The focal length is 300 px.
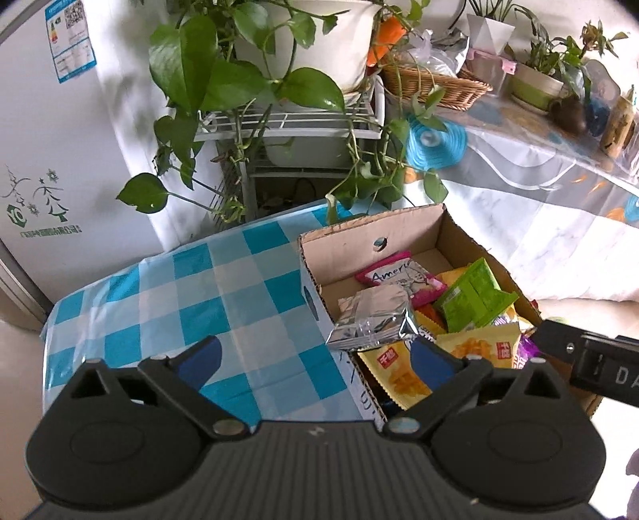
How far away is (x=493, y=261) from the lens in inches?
11.19

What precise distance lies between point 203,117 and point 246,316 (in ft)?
0.859

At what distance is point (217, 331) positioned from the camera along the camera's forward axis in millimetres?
309

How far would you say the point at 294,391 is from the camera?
26.1 centimetres

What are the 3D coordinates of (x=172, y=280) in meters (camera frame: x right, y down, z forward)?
(-0.191, 0.015, 0.365)

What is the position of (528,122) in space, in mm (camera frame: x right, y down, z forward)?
(421, -290, 424)

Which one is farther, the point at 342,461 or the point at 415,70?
the point at 415,70

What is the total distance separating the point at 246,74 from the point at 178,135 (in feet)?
0.368

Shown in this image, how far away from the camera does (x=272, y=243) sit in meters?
0.411

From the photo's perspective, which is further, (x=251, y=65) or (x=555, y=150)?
(x=555, y=150)

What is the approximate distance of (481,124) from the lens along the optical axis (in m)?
0.374

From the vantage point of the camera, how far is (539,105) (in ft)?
1.519

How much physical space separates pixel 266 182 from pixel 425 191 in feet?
1.555

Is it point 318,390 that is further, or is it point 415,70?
point 415,70

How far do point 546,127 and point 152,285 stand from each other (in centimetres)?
76.6

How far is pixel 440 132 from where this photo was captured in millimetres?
365

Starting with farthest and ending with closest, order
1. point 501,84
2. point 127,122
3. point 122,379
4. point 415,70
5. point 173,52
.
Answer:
point 501,84 → point 415,70 → point 127,122 → point 173,52 → point 122,379

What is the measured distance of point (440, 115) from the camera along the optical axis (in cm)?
37.6

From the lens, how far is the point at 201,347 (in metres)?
0.118

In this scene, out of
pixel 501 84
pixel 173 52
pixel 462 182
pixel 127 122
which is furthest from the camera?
pixel 501 84

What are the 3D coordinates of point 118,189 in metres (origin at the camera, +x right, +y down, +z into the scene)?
(-0.250, -0.101, 0.308)

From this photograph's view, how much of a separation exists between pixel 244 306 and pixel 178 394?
0.266m

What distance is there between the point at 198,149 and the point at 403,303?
36.5cm
